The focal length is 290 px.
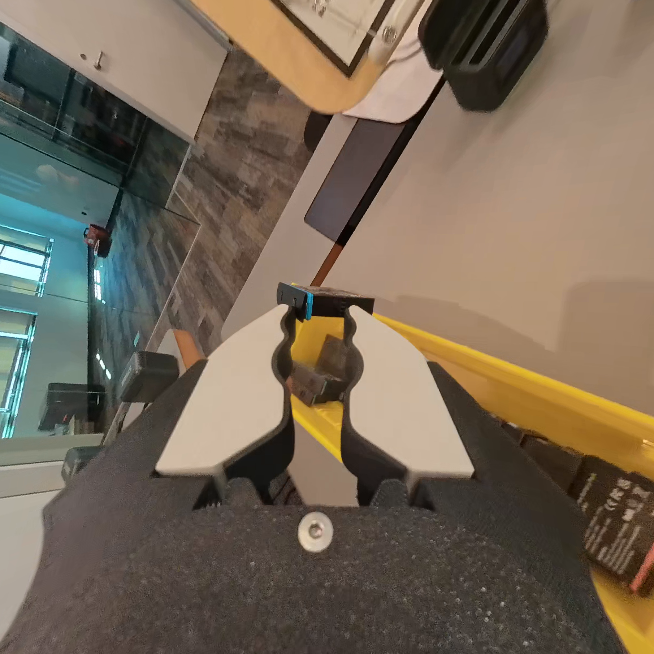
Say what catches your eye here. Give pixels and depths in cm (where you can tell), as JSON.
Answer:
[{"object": "black battery", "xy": [324, 302], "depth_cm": 14.1}, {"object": "yellow bin", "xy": [529, 394]}]

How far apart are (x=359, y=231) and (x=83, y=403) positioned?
4627 millimetres

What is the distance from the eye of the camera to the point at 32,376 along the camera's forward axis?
3834mm

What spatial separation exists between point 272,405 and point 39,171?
21.318 ft

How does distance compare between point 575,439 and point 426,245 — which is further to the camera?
point 426,245

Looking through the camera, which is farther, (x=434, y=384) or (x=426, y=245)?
(x=426, y=245)

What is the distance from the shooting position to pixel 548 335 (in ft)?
0.741

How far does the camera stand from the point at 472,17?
0.881 ft

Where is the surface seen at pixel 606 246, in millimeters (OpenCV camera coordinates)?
(200, -58, 214)

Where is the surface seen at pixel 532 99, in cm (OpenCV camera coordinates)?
(18.3, -20.2, 26.8)

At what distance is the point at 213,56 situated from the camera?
9.684ft

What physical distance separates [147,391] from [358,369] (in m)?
0.448

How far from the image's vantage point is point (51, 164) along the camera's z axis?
4.300m

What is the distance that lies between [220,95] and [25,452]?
4144mm

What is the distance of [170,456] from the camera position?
0.206 ft

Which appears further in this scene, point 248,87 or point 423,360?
point 248,87

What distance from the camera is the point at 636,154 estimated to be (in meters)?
0.213

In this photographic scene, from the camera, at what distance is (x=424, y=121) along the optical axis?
1.122ft
